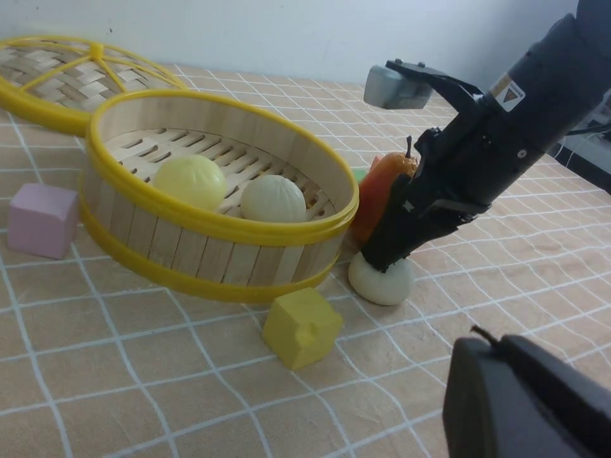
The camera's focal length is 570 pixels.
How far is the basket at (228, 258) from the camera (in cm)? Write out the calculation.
True span: about 19.2 cm
Edges: (86, 164), (344, 231)
Span in pixels = sqrt((344 - 86)^2 + (231 - 164)^2) = 267 px
Depth = focal length * true span / span in pixels = 570 * 19.2 / 267 = 41.0 cm
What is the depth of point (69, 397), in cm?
29.9
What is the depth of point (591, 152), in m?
1.272
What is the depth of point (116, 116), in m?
0.479
